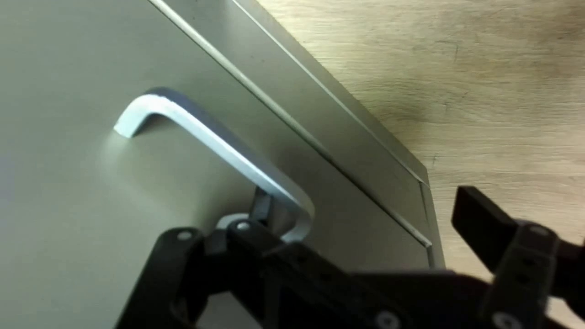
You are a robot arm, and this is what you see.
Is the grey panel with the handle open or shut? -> It looks shut.
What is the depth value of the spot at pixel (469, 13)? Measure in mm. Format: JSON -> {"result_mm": 293}
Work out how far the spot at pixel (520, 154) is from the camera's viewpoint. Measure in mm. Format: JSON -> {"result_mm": 352}
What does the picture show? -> A black gripper is at a silver bar handle on a grey panel, next to a light wood-grain surface.
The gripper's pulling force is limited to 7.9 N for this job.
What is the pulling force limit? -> 7.9 N
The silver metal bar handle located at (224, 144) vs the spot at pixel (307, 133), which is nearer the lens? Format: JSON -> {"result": "silver metal bar handle located at (224, 144)"}
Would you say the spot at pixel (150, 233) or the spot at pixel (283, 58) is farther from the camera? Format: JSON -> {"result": "spot at pixel (283, 58)"}
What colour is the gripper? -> Black
